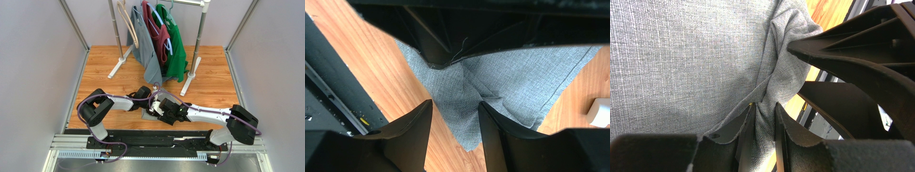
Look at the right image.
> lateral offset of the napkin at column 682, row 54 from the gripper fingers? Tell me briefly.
5.6 centimetres to the left, roughly.
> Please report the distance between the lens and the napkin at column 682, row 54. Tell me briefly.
10.5 centimetres from the camera.
